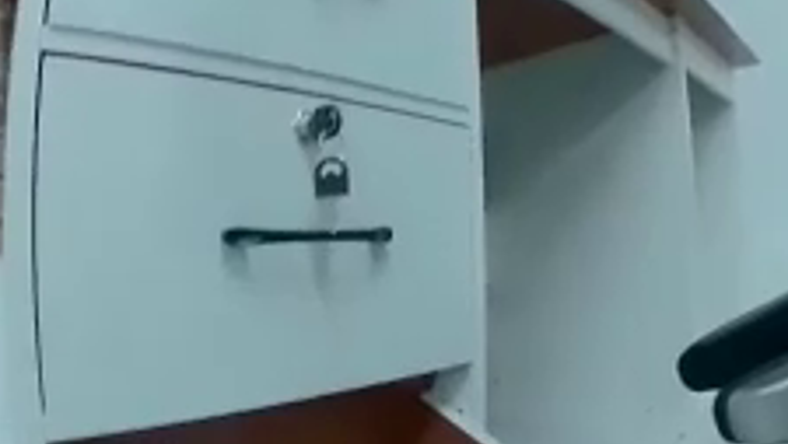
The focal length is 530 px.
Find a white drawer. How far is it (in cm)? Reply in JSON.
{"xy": [155, 319], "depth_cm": 25.2}
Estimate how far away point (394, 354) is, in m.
0.353
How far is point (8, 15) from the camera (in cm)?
61.4
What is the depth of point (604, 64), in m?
0.845
